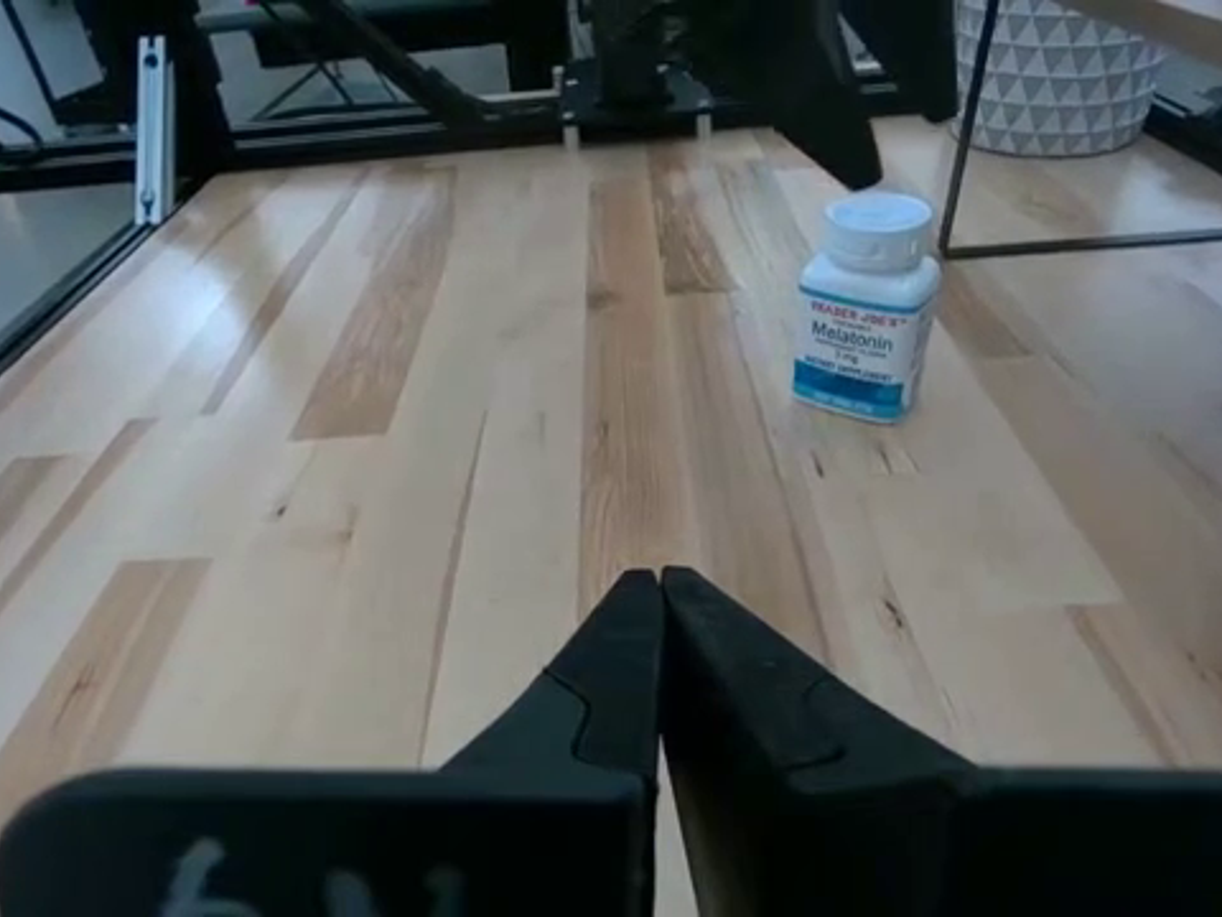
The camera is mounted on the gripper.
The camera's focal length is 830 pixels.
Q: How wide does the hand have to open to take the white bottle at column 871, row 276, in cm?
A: 5.1 centimeters.
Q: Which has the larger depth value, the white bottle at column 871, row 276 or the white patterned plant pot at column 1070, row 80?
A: The white patterned plant pot.
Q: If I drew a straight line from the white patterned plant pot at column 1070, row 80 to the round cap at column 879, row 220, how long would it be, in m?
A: 0.348 meters.
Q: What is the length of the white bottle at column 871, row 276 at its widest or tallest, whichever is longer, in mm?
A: 89 millimeters.
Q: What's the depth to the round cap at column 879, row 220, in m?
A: 0.304 meters.
